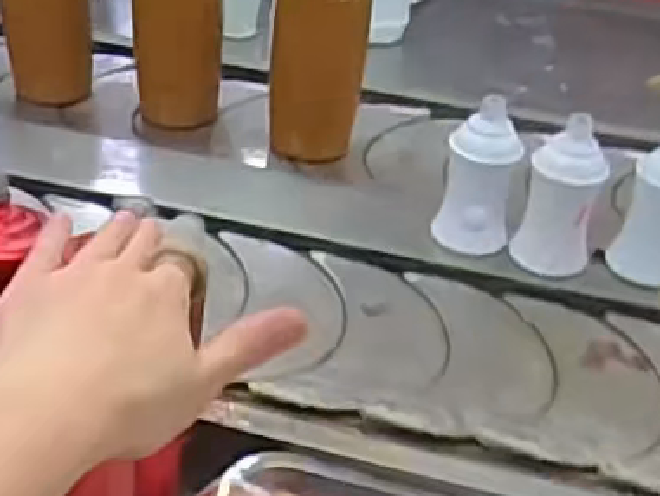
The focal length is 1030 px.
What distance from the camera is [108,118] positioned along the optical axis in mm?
1043

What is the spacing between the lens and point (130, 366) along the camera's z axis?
1.302 feet

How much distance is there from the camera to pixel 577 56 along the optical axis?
1.304 m

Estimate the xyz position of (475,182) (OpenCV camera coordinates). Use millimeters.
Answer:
(112, -50, 807)

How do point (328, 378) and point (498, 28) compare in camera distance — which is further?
point (498, 28)

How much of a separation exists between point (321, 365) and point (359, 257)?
0.446ft

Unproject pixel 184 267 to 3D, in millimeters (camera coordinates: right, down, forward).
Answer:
(-65, 9, 459)

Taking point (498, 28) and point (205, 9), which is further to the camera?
point (498, 28)

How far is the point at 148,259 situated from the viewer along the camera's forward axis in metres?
0.454

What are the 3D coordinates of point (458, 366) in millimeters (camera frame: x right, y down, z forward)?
(92, 85, 740)

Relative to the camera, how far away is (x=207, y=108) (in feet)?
3.302

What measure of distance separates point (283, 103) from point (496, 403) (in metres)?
0.387

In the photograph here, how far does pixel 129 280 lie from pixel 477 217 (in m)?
0.428

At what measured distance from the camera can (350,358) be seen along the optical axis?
0.740m

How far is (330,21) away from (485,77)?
15.41 inches

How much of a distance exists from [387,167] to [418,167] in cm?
2.9

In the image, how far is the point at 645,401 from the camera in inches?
27.83

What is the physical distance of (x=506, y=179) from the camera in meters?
0.809

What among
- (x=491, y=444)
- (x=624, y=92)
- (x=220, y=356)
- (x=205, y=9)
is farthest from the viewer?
(x=624, y=92)

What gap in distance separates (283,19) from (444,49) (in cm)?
44.9

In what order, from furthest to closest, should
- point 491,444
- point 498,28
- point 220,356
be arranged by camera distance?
point 498,28, point 491,444, point 220,356

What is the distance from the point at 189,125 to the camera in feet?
3.270

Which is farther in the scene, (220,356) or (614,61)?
(614,61)
